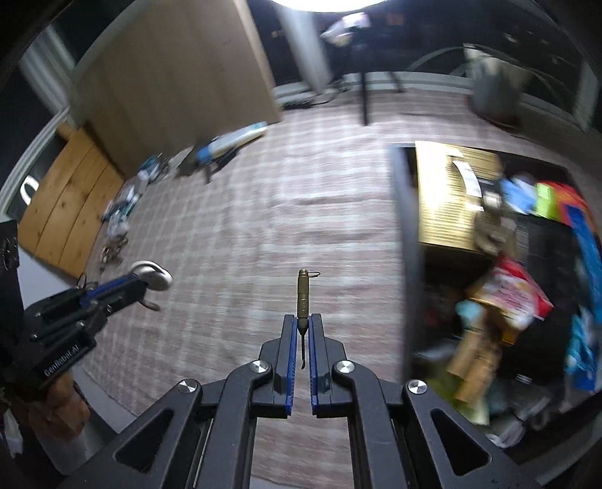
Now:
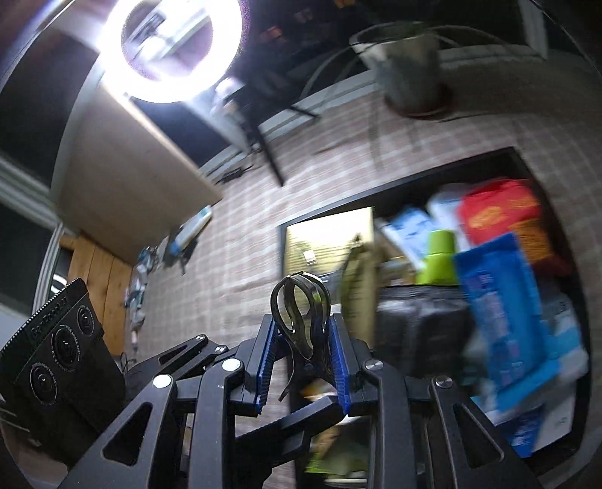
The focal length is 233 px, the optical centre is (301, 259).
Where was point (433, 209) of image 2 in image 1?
[519, 183]
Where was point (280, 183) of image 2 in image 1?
[364, 123]
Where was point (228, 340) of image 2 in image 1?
[275, 259]
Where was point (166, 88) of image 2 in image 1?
out of view
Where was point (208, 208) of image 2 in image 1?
[262, 124]
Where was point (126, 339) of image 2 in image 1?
[92, 258]
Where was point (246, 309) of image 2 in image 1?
[313, 224]
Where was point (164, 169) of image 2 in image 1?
[235, 66]
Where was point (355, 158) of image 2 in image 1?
[443, 129]
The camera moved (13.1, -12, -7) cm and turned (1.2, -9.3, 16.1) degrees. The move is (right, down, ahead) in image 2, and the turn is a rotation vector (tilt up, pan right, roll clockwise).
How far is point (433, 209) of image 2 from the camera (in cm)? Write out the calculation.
In image 1: (519, 183)
Lens distortion: too large to triangulate
Depth by eye ≈ 21.7 cm
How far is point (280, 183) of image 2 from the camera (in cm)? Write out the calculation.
In image 1: (364, 123)
Lens distortion: too large to triangulate
Depth by eye ≈ 39.4 cm
